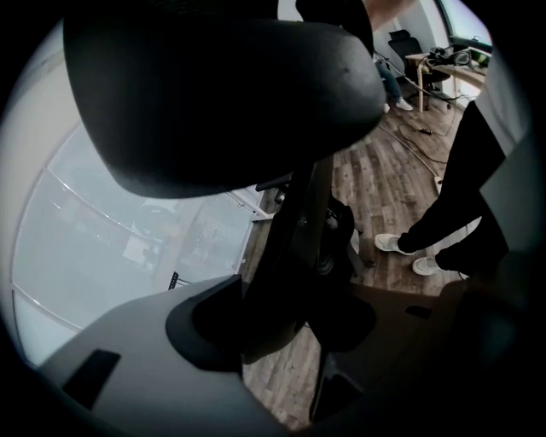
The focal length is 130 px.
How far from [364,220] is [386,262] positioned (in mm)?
369

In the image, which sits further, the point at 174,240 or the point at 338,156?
the point at 338,156

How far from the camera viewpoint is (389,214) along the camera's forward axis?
0.798 m

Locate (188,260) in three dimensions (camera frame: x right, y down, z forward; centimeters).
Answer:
(-83.2, 44.6, 111.3)

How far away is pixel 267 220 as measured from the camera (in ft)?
5.454

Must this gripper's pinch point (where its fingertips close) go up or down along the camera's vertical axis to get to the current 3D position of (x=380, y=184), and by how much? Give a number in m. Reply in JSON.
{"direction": "up", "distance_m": 0.335}

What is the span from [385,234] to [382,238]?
4.2 cm

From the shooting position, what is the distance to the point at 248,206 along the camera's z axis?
136.6 centimetres

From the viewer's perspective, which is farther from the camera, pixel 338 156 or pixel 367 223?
pixel 338 156

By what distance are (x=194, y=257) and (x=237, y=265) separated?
1.795 ft

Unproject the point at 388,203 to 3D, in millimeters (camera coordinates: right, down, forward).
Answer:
(943, -102, 831)

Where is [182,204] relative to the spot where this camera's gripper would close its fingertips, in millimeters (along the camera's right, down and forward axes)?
(-898, -170, 1018)

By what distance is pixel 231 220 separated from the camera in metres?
1.540

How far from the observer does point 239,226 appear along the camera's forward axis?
1618mm

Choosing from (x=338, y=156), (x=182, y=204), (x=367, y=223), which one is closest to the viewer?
(x=367, y=223)

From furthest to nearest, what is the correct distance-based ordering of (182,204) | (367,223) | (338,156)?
(338,156) → (182,204) → (367,223)

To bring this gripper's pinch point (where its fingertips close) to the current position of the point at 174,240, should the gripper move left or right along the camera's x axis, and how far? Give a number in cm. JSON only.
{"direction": "left", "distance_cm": 93.6}

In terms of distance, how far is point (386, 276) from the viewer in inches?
25.49

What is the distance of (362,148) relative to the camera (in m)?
1.218

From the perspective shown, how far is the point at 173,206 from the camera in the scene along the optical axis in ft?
3.466

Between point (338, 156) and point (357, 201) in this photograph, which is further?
point (338, 156)

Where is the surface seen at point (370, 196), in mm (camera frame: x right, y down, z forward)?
(861, -170, 960)

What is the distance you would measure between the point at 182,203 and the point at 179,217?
141 mm

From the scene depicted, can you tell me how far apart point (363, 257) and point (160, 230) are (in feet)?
5.603

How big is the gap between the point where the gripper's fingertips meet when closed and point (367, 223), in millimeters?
1089

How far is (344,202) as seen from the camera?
3.641 feet

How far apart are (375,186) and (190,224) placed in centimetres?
180.4
